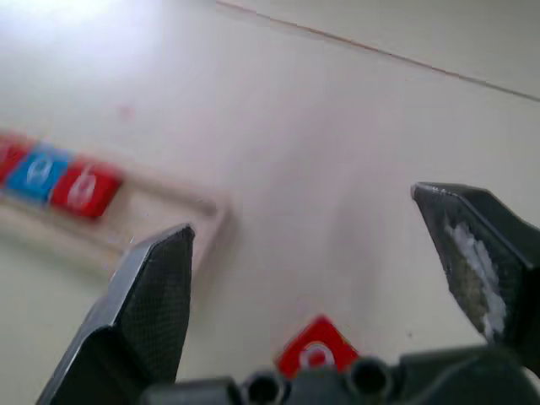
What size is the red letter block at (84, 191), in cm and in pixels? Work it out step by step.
Actual size ≈ 2.9 cm
Opposite edges: (74, 213), (98, 164)
Size in pixels = √((98 - 74)² + (213 - 164)²) = 55 px
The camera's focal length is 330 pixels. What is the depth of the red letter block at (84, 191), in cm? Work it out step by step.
Depth = focal length × actual size / size in pixels = 330 × 2.9 / 55 = 17.4 cm
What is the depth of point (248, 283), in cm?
14.9
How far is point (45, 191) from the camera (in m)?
0.165
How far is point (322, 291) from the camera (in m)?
0.147
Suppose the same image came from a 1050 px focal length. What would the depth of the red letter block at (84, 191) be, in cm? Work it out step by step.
Depth = focal length × actual size / size in pixels = 1050 × 2.9 / 55 = 55.4 cm
